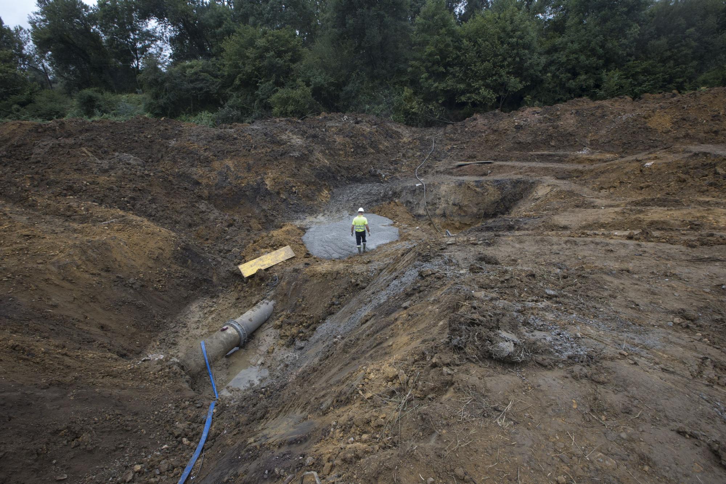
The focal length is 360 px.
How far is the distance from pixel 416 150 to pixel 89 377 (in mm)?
13795

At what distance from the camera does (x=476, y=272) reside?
19.3 ft

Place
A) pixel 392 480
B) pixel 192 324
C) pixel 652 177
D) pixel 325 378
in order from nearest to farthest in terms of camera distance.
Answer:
pixel 392 480 < pixel 325 378 < pixel 192 324 < pixel 652 177

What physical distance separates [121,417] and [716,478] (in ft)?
21.7

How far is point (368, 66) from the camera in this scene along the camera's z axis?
2136 cm

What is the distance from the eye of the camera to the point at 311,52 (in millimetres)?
21406

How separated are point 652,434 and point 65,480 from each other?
624cm

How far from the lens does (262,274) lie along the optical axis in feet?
30.1

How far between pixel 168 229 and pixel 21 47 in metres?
26.9

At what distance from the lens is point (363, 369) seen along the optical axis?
432cm

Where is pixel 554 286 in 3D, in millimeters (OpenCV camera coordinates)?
(2860, 663, 5328)

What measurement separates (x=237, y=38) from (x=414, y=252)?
20017 mm

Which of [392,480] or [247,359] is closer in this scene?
[392,480]

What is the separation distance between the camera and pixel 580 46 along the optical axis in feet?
56.6

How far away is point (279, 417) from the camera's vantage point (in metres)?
4.88

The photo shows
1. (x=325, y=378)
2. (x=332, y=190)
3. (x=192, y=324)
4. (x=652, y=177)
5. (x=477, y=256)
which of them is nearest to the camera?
(x=325, y=378)

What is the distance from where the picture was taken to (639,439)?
2836mm

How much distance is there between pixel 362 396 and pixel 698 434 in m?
2.86

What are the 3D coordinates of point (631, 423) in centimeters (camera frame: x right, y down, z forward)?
(224, 152, 298)

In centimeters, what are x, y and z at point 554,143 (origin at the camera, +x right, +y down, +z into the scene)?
(703, -360, 1307)

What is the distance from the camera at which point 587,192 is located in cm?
990

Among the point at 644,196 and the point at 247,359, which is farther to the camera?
the point at 644,196

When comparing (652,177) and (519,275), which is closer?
(519,275)
